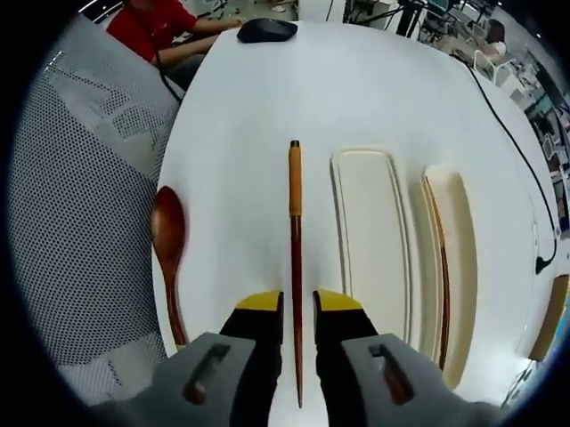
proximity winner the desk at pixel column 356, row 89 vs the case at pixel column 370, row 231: case
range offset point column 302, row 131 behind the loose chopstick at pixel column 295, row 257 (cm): 3
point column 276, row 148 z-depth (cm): 15
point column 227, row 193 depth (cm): 14
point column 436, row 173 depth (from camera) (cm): 13
